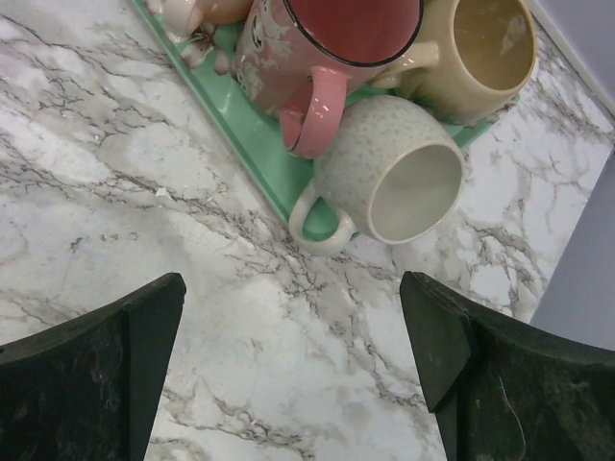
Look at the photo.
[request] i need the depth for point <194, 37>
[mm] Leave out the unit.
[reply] 279
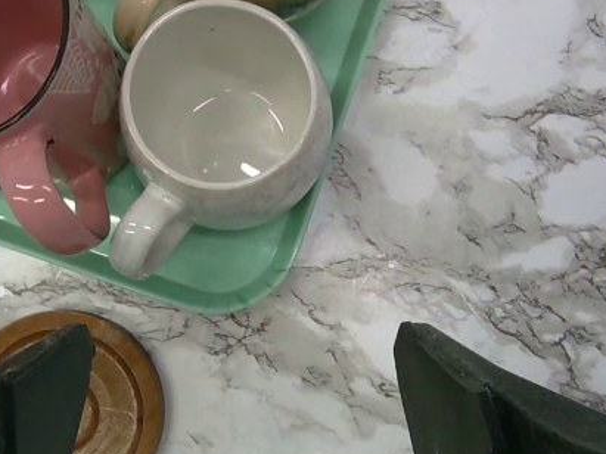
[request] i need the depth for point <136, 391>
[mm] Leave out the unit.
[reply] 297
